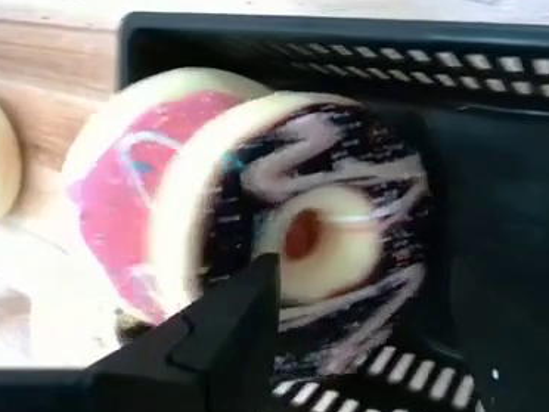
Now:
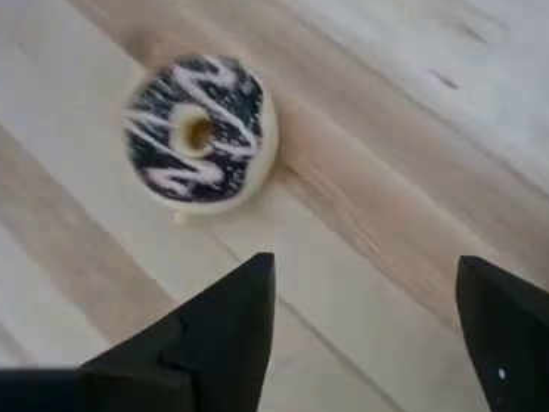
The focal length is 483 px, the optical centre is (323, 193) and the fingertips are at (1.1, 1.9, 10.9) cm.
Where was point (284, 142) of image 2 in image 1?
[22, 126]
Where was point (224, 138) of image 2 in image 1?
out of view
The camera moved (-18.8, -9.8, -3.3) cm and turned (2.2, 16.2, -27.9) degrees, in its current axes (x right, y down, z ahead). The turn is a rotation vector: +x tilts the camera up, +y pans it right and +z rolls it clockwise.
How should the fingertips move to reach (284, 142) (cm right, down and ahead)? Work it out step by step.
Match in image 1: (22, 126)
Lens distortion: small
Without the rotation = (22, 126) rotated by (-2.2, -16.2, 27.9) degrees = (-117, -71)
Disparity in x = -117 - 284 = -401 px
Pixels from centre = -117 - 323 = -440 px
Depth = (focal length * move right - pixels from centre * move ahead) / disparity = (483 * (-18.8) - (-440) * (-3.3)) / (-401) = (-9080.4 - 1452) / (-401) = -10532.4 / (-401) = 26.3 cm
Right of the camera = (x - centre x) * depth / focal length = (284 - 323) * 26.3 / 483 = -2.1 cm
Down from the camera = (y - centre y) * depth / focal length = (142 - 193) * 26.3 / 483 = -2.8 cm
From the fingertips = (right, down, depth) - fingertips = (-2.1, -2.8, 26.3) - (1.1, 1.9, 10.9) = (-3.2, -4.7, 15.4) cm
Would the fingertips close on that exact spot? no
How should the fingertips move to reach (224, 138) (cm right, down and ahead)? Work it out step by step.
Match in image 1: out of view, so can't triangulate
Depth by eye ~ 23.5 cm
Right of the camera = (x - centre x) * depth / focal length = (224 - 323) * 23.5 / 483 = -4.8 cm
Down from the camera = (y - centre y) * depth / focal length = (138 - 193) * 23.5 / 483 = -2.7 cm
From the fingertips = (right, down, depth) - fingertips = (-4.8, -2.7, 23.5) - (1.1, 1.9, 10.9) = (-5.9, -4.6, 12.6) cm
Would the fingertips close on that exact spot? no
